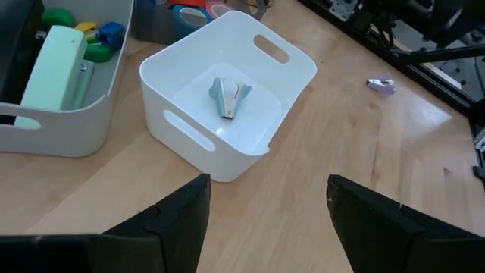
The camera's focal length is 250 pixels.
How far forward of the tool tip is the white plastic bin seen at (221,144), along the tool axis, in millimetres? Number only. 98
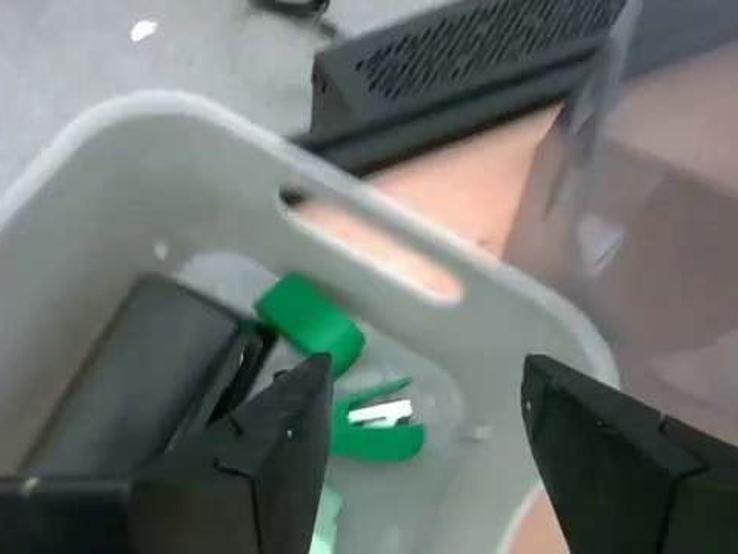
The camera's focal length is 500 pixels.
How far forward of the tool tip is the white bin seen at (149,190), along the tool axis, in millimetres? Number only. 43
